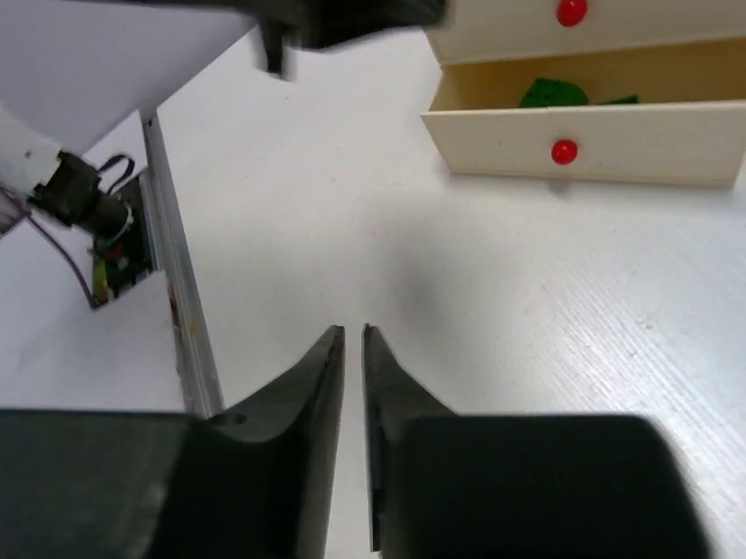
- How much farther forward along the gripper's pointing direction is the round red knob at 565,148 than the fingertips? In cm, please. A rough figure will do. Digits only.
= 22
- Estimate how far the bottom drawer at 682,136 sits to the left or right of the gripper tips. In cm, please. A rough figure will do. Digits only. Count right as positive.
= +21
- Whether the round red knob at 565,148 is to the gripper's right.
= Yep
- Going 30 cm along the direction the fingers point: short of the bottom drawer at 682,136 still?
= Nope
